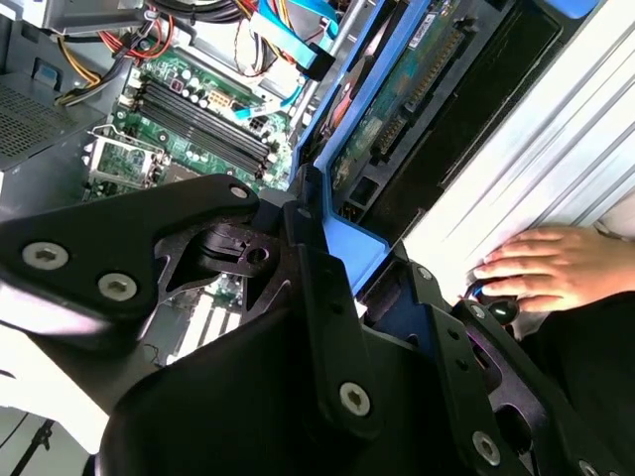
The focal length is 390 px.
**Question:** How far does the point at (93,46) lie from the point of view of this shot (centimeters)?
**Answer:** around 36.2 centimeters

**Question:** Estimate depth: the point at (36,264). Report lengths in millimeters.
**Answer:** around 63 millimeters

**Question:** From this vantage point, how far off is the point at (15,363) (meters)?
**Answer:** around 0.067 meters

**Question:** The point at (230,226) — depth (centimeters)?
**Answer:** around 10.1 centimeters

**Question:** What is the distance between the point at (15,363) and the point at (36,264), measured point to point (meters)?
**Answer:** around 0.019 meters

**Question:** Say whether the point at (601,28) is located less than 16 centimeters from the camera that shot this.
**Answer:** no

